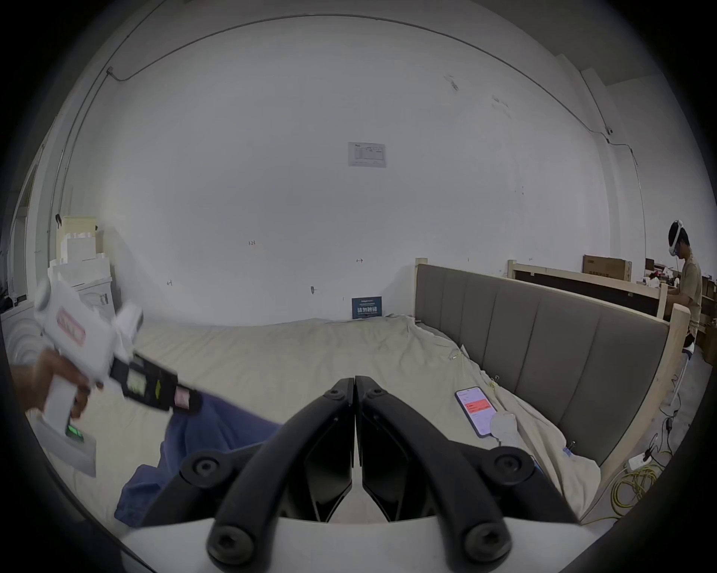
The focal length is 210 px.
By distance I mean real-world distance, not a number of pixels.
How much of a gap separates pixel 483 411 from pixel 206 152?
178.7cm

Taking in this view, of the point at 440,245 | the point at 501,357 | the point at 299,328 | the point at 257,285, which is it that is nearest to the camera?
the point at 501,357

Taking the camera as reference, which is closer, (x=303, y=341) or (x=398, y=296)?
(x=303, y=341)

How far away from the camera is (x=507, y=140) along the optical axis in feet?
3.917

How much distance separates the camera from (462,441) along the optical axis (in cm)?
33.8

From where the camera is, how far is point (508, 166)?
1.233 meters

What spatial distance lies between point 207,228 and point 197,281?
327 mm

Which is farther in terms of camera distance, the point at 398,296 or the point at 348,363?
the point at 398,296

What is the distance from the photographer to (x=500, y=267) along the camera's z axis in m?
1.356

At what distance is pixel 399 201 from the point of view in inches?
46.14

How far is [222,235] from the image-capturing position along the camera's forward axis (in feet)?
3.436

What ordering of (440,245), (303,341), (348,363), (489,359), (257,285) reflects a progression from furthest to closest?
(440,245)
(257,285)
(303,341)
(348,363)
(489,359)

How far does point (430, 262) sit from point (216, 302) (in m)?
1.339

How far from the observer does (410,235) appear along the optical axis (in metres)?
1.214

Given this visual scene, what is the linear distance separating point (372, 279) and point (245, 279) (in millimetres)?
737

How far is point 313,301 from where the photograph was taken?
119.2 centimetres

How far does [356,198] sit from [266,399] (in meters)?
1.059

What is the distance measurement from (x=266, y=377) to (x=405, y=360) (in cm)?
46.5

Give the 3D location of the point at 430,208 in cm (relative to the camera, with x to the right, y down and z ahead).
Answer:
(44.2, -48.3, 120.5)

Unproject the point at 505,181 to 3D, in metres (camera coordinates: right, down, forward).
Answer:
(1.133, -0.812, 1.252)

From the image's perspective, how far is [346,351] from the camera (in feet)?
2.589

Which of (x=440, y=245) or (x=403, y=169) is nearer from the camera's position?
(x=403, y=169)

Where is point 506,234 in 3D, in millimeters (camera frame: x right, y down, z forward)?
(1112, -399, 1320)
